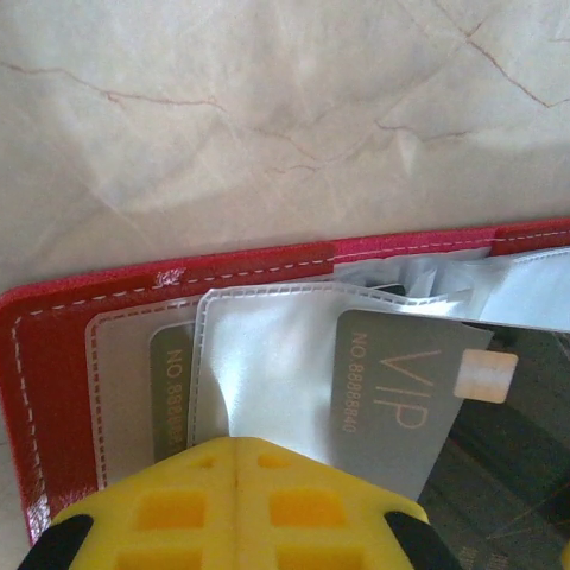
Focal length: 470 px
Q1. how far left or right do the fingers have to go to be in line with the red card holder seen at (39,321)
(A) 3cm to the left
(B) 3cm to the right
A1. A

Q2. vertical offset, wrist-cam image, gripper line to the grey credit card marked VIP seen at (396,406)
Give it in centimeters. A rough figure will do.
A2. 1cm up.

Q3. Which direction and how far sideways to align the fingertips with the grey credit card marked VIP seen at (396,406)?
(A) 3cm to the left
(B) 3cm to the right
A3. B

